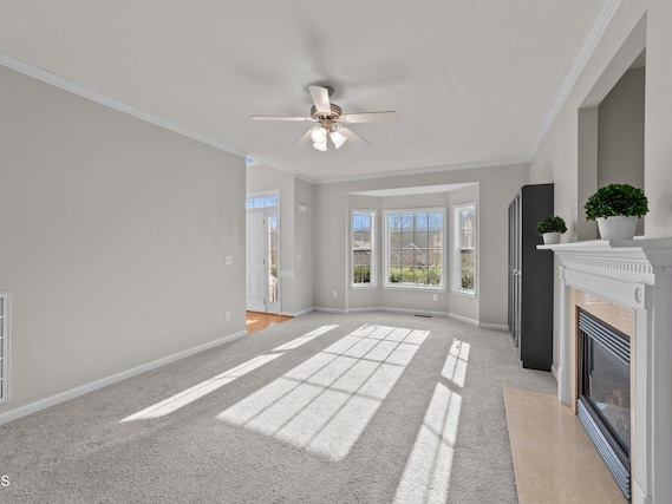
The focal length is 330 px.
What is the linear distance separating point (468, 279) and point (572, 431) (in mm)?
3568

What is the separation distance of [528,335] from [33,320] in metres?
4.35

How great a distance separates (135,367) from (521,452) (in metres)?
3.34

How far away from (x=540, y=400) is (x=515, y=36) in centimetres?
256

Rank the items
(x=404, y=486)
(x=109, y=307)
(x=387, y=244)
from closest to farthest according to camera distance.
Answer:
(x=404, y=486), (x=109, y=307), (x=387, y=244)

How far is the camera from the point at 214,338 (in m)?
4.18

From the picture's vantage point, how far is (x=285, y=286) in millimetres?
5909

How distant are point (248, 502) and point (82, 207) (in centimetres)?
265

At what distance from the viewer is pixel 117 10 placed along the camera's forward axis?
1897 millimetres

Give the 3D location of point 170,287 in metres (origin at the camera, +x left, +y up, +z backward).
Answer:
(1.78, -0.38, -3.62)

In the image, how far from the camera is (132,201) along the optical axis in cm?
324

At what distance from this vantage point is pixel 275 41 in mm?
2127

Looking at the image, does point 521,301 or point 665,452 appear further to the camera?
point 521,301

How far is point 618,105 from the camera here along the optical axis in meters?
2.32

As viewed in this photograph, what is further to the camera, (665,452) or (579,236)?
(579,236)

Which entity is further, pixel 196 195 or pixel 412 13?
pixel 196 195

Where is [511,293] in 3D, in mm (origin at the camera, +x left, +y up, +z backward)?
(-2338, -546, -4225)

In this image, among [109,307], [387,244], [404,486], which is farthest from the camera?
[387,244]

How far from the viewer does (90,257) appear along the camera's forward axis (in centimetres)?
291

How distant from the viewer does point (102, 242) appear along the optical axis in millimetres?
2993

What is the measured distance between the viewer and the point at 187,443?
213 centimetres

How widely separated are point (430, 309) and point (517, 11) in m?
4.86

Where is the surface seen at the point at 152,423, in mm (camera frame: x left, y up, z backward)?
(1302, -1225, -2391)
